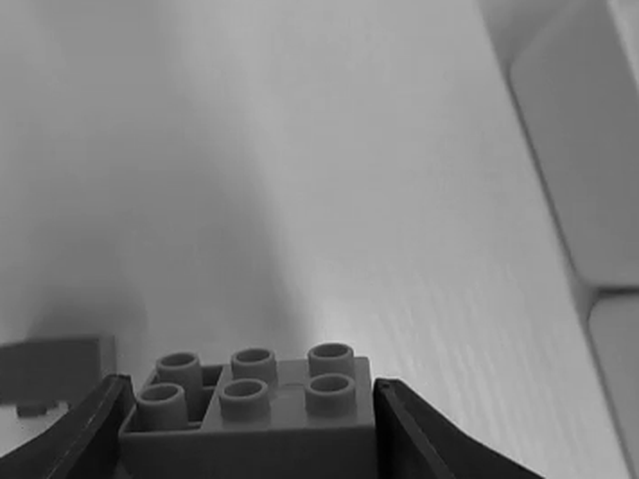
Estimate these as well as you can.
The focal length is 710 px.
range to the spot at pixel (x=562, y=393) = 10.2 in
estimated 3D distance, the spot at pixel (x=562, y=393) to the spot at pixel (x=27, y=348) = 7.3 in
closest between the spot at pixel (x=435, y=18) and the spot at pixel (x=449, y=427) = The spot at pixel (x=449, y=427)
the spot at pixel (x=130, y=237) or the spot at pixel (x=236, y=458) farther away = The spot at pixel (x=130, y=237)
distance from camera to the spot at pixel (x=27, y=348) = 8.1 in
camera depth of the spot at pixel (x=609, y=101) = 8.4 in
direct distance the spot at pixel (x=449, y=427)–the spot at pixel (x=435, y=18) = 7.5 in
